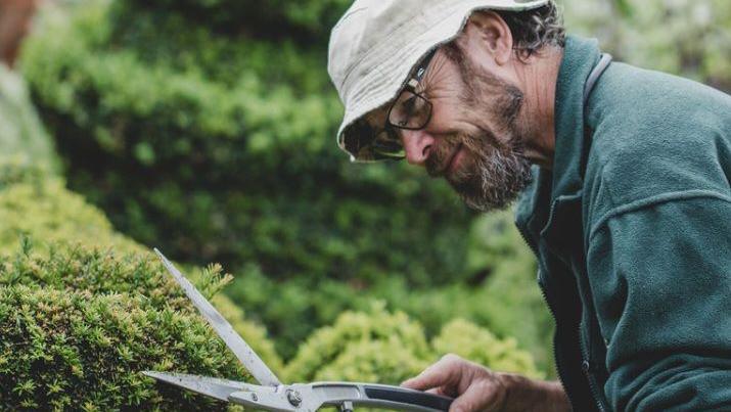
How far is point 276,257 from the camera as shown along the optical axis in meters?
6.55

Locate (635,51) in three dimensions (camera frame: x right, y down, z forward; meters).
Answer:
(3.09, -1.77, 9.48)

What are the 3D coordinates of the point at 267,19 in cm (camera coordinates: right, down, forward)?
(-80, -152, 678)

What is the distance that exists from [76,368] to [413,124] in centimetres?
128

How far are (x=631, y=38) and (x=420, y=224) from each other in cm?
405

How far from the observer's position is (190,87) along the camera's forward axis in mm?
6195

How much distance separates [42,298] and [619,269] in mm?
1522

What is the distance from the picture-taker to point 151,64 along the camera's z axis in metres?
6.65

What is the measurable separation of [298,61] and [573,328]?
435cm

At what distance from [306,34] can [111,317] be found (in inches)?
194

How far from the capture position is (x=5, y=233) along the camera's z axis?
4348 mm

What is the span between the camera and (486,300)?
23.0ft

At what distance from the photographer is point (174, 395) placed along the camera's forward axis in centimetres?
232

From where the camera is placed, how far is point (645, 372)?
2129mm

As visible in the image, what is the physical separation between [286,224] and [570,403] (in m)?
3.76

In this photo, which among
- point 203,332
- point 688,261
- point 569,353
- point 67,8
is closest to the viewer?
point 688,261

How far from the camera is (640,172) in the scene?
6.92ft

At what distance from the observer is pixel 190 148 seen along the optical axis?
620cm

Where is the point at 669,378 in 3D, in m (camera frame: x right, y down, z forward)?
(0.76, 0.43, 2.07)

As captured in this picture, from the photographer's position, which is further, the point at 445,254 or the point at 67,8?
the point at 67,8

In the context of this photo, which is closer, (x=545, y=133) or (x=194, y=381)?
(x=194, y=381)

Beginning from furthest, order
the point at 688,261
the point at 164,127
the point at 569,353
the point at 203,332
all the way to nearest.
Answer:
the point at 164,127, the point at 569,353, the point at 203,332, the point at 688,261

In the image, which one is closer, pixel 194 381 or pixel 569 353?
pixel 194 381
